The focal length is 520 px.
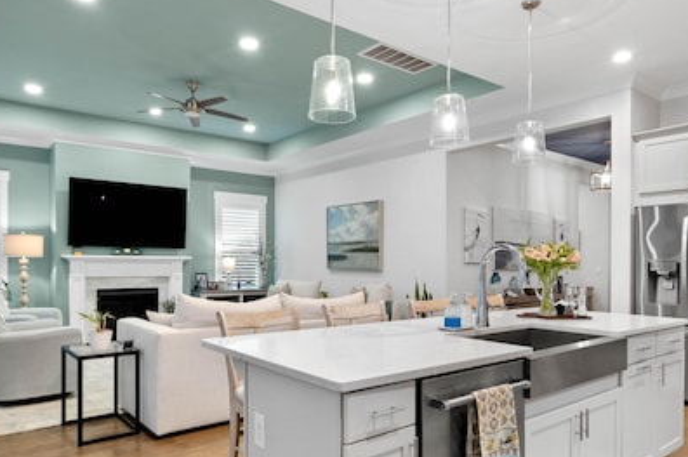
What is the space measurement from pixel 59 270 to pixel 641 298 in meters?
7.27

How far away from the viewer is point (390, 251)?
24.3ft

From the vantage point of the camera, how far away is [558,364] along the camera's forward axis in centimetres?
225

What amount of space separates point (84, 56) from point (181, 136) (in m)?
3.03

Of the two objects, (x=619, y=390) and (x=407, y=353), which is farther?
(x=619, y=390)

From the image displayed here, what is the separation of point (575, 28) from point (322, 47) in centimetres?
229

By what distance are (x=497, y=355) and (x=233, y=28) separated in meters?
3.95

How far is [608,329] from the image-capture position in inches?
112

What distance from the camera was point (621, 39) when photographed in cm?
431

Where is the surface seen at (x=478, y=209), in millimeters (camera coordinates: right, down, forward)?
(1812, -239, 7087)

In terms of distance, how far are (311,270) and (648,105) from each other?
5348mm

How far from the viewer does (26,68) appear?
5.82 metres

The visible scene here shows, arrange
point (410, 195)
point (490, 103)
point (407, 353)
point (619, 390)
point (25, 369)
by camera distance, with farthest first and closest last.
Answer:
point (410, 195), point (490, 103), point (25, 369), point (619, 390), point (407, 353)

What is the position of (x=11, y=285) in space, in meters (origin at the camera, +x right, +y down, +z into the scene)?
(-4.65, 0.82, 7.22)

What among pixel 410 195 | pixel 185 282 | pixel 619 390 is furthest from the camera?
pixel 185 282

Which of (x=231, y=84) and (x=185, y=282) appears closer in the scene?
(x=231, y=84)

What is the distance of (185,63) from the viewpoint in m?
5.64

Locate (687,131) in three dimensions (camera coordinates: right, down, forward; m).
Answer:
(3.13, -0.87, 4.86)

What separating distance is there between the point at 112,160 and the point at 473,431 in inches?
284

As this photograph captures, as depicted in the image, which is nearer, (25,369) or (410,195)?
(25,369)

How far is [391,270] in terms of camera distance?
7.32 meters

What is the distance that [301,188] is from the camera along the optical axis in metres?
9.22

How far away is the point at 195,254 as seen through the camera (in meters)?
8.92
